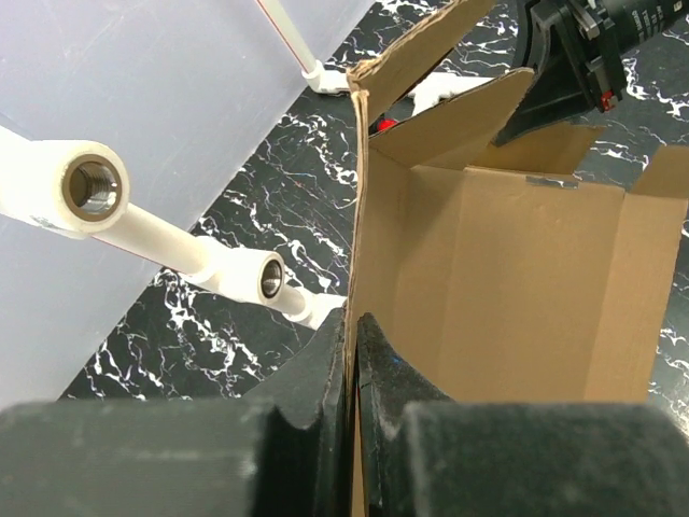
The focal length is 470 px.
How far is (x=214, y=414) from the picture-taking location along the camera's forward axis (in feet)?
0.108

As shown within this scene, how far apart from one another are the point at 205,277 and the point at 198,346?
41.1 centimetres

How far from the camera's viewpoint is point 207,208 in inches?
30.26

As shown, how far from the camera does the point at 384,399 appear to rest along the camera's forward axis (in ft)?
0.254

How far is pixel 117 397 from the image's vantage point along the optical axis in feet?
2.331

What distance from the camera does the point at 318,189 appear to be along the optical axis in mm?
700

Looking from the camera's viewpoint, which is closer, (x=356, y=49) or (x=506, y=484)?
(x=506, y=484)

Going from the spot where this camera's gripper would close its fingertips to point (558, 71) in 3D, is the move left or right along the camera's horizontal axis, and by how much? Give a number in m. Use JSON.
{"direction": "right", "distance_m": 0.152}

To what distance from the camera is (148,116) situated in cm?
62.4

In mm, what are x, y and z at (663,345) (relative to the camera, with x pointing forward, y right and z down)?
(476, 338, 92)

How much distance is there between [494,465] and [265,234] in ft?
2.274

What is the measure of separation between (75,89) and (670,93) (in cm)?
71.4

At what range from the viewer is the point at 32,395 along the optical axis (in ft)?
2.362

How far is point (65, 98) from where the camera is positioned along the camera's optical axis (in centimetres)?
54.4

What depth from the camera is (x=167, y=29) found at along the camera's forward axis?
0.582 meters

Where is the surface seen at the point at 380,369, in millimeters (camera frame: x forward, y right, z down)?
(92, 7, 22)

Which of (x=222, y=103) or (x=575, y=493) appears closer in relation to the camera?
(x=575, y=493)

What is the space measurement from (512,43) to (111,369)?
2.551ft

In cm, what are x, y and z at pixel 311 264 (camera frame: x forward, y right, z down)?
(66.3, -4.6, 0.9)

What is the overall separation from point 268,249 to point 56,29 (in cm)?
35.9

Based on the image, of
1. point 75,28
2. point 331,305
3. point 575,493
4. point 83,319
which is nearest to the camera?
point 575,493

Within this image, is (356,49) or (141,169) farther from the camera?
(356,49)

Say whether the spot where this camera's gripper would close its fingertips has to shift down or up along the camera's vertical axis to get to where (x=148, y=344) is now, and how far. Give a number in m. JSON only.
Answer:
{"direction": "down", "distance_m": 0.113}

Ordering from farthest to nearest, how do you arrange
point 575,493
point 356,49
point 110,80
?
1. point 356,49
2. point 110,80
3. point 575,493

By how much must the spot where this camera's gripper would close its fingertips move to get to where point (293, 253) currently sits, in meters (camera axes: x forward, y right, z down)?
(0.530, -0.076, -0.026)

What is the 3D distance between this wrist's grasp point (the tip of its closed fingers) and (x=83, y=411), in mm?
118

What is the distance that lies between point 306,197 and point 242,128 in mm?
156
